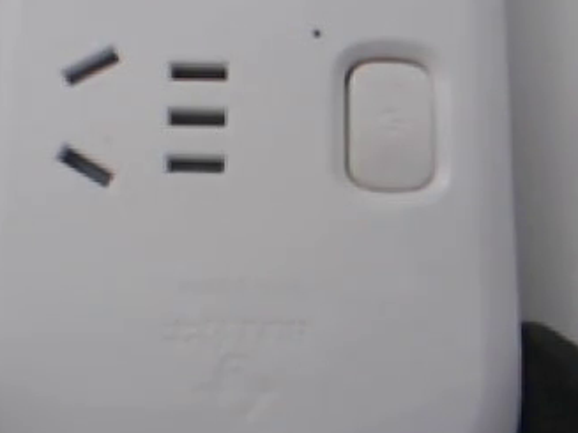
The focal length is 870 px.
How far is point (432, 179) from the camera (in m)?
0.109
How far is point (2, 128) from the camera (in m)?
0.111
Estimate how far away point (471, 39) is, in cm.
11.4
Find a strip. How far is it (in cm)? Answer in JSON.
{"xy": [230, 251], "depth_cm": 10.7}
